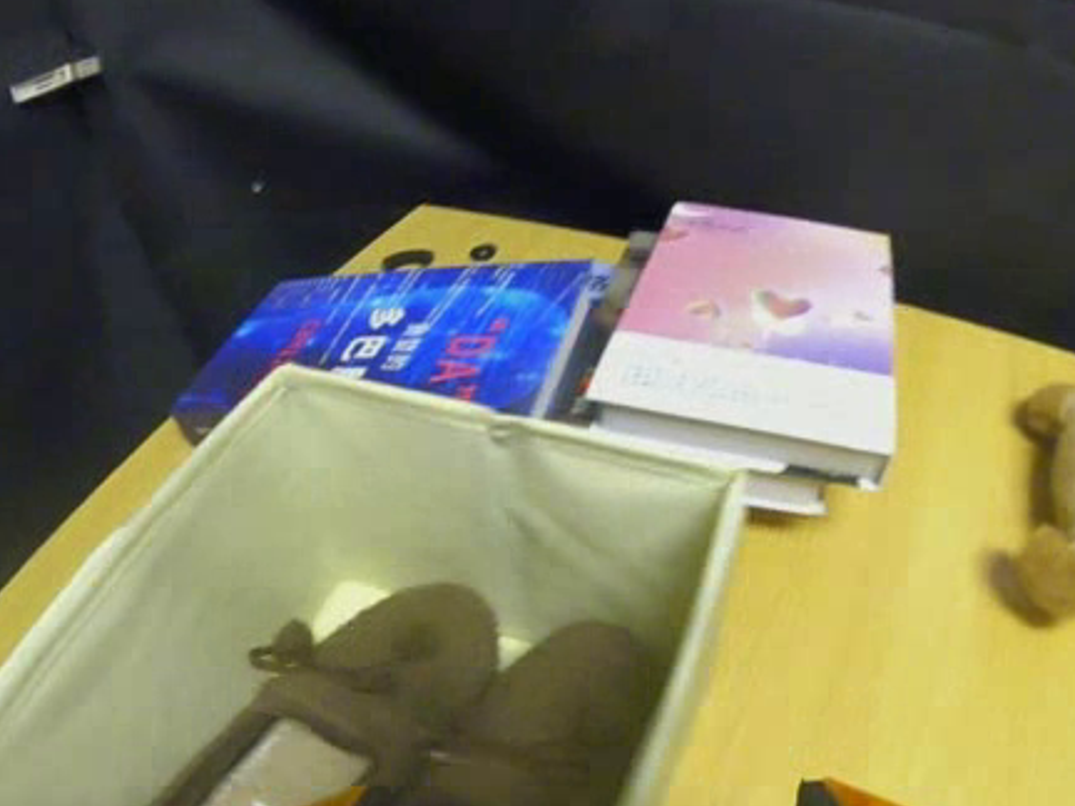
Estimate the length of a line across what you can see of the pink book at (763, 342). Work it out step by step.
Actual size ≈ 15.6 cm
Edges: (620, 319), (893, 363)
Size in pixels = √((893 − 620)² + (363 − 319)²) = 277 px
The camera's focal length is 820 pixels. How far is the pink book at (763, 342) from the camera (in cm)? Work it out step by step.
Depth = focal length × actual size / size in pixels = 820 × 15.6 / 277 = 46.2 cm
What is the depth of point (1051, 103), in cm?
50.7
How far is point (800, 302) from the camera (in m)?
0.47
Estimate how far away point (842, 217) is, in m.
0.66
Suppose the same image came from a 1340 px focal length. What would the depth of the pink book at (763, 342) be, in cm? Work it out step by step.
Depth = focal length × actual size / size in pixels = 1340 × 15.6 / 277 = 75.5 cm
